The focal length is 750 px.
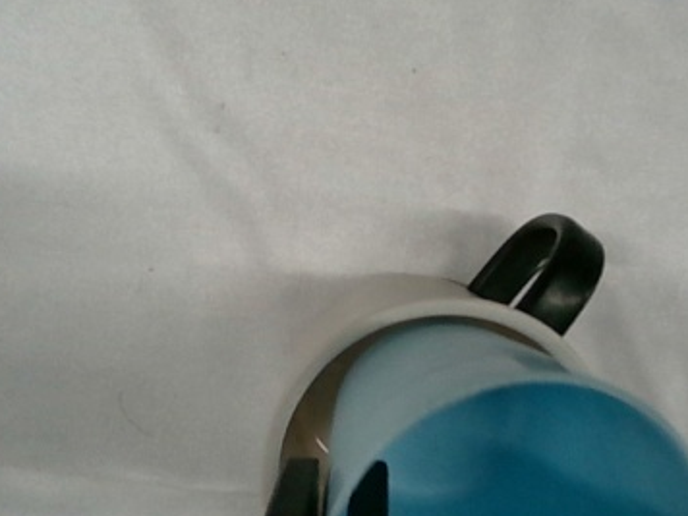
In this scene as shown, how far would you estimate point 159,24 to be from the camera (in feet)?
0.865

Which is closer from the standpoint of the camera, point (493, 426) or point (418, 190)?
point (493, 426)

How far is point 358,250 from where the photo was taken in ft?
0.897

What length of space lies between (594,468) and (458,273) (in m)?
0.104

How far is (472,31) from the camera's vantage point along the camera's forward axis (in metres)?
0.266

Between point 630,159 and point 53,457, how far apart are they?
0.239 m

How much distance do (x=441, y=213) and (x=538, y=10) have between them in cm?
8.1

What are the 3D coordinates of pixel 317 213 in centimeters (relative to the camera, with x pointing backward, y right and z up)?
(-27.2, -0.9, 1.6)

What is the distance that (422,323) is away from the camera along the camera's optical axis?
0.675 feet

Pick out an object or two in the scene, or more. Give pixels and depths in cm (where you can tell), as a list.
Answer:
- blue cup [530, 495]: 19.6 cm
- white mug [395, 296]

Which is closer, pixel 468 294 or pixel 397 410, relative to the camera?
pixel 397 410

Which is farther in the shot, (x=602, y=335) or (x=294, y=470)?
(x=602, y=335)

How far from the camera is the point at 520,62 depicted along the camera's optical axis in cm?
26.8

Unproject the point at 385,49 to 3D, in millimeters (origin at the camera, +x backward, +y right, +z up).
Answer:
(-266, 15, 75)

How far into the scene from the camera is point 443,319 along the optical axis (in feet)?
0.682

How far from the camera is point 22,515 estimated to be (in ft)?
0.921

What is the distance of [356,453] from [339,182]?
0.140 metres

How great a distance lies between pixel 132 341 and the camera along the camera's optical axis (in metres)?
0.275
